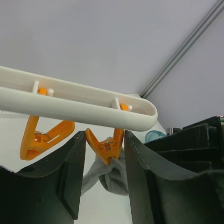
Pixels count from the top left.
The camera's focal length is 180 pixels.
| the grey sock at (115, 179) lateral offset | right: 1.1 centimetres |
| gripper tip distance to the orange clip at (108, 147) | 1.1 centimetres |
